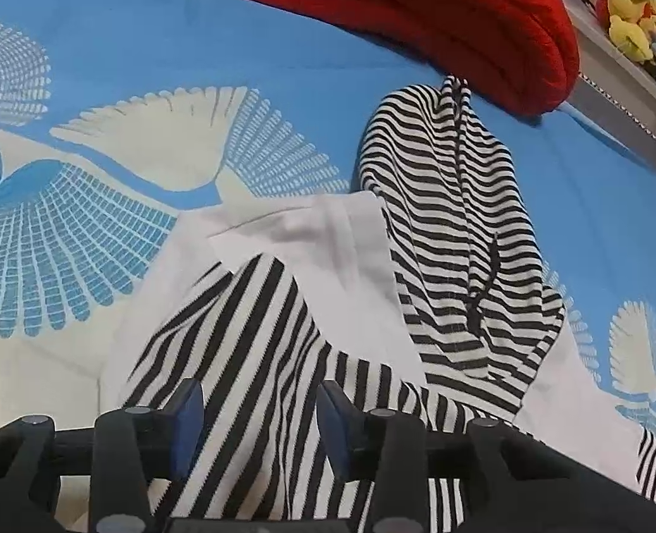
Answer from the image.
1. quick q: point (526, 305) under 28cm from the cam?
No.
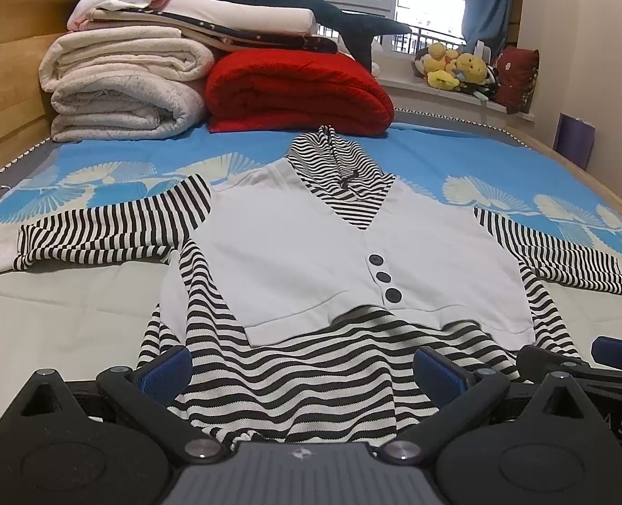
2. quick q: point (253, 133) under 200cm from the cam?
Yes.
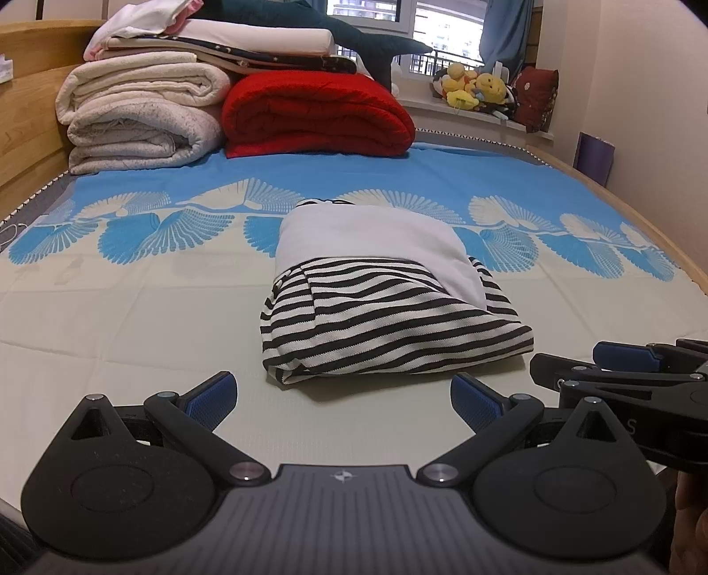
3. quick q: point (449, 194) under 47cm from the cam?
No.
